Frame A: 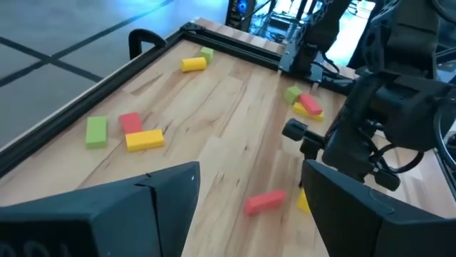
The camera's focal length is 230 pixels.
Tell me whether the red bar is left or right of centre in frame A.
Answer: Left
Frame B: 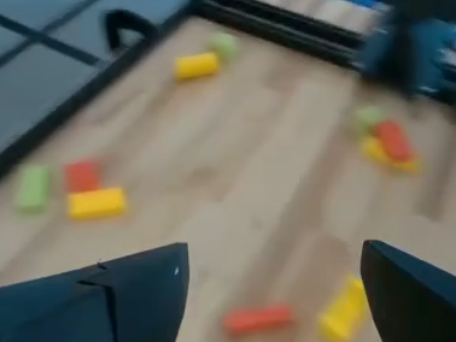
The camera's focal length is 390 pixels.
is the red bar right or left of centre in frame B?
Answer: Right
